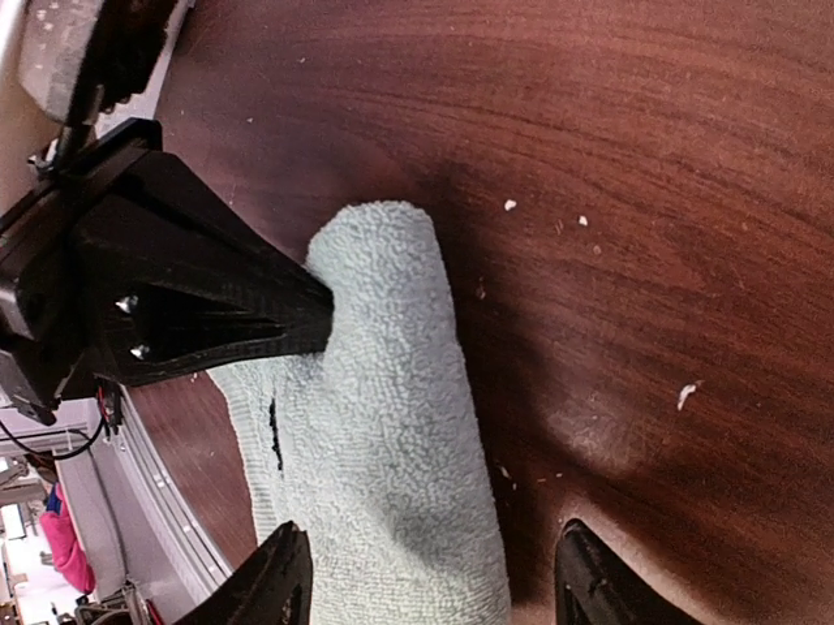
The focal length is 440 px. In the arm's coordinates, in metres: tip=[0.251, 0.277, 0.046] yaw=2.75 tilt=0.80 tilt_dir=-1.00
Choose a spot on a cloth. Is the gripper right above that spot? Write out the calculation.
Cloth: pixel (374, 465)
Going straight down, the gripper lands at: (451, 534)
Gap right in the picture ≈ -0.019 m
Gap up in the picture ≈ 0.016 m
Picture right, in the arm's axes = (cos(yaw), sin(yaw)) = (cos(2.75), sin(2.75)) = (-0.924, 0.382)
Picture up, in the arm's axes = (-sin(yaw), cos(yaw)) = (-0.382, -0.924)
Move = gap right × picture right + gap up × picture up = -0.019 × (-0.924, 0.382) + 0.016 × (-0.382, -0.924) = (0.011, -0.022) m
Goal = tip + move = (0.251, 0.277) + (0.011, -0.022) = (0.262, 0.255) m
Distance to move = √(0.011² + (-0.022)²) = 0.025 m
Lined up (within 0.02 m)? 0.025 ≥ 0.02, so no
